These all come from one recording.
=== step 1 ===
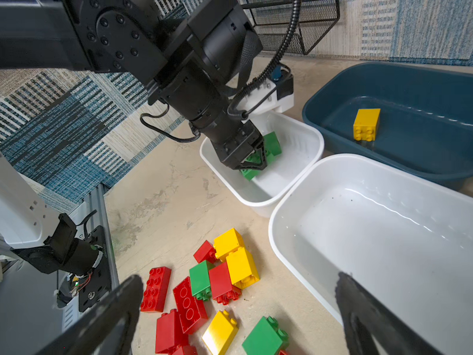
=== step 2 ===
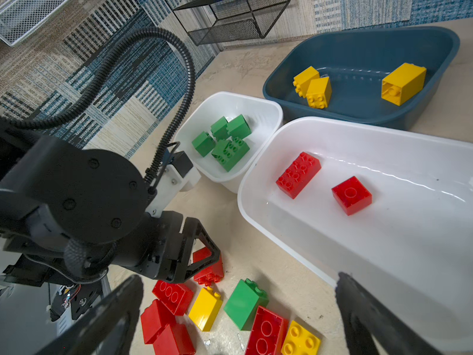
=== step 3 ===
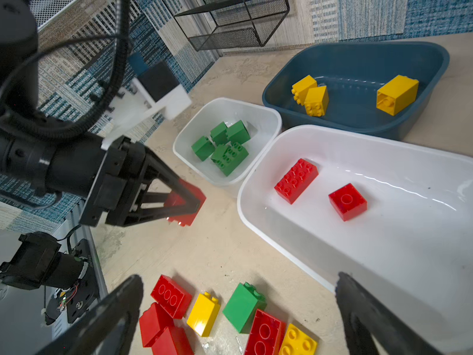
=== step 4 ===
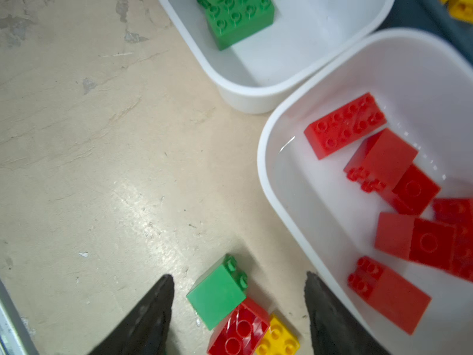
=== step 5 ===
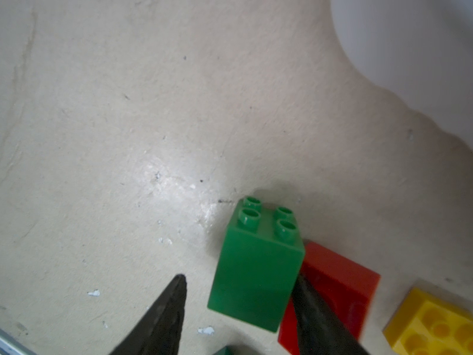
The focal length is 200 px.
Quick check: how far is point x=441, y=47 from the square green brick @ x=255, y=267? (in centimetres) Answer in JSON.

{"result_cm": 11.5}

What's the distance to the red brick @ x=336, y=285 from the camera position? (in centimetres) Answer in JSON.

{"result_cm": 8.5}

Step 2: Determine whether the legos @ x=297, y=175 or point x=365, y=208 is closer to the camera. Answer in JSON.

{"result": "point x=365, y=208"}

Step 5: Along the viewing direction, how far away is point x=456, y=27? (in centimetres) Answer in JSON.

{"result_cm": 7.9}

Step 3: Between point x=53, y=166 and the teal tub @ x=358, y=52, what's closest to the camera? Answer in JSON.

{"result": "point x=53, y=166"}

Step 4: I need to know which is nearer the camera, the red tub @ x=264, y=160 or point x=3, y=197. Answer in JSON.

{"result": "red tub @ x=264, y=160"}

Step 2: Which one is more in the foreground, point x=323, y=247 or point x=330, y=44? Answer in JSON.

{"result": "point x=323, y=247"}

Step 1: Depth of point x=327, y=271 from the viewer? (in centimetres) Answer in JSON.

{"result_cm": 26.0}

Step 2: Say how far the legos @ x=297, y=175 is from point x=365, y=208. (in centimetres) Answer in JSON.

{"result_cm": 9.5}

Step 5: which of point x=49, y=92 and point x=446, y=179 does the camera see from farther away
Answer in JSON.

{"result": "point x=49, y=92"}

